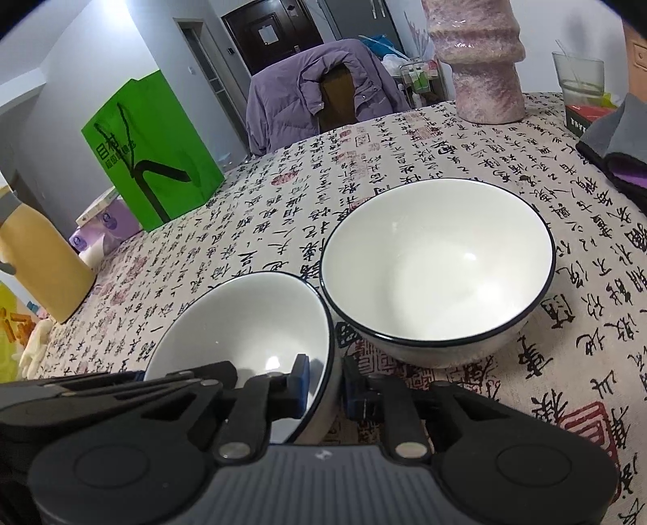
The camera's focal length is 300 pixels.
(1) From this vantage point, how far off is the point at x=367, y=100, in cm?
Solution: 87.2 cm
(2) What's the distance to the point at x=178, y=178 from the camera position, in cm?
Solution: 45.6 cm
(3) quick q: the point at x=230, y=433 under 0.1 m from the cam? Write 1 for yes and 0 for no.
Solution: 1
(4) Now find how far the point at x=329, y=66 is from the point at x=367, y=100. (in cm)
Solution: 18.6 cm
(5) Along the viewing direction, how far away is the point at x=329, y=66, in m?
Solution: 0.829 m
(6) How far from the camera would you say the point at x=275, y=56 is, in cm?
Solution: 343.6 cm
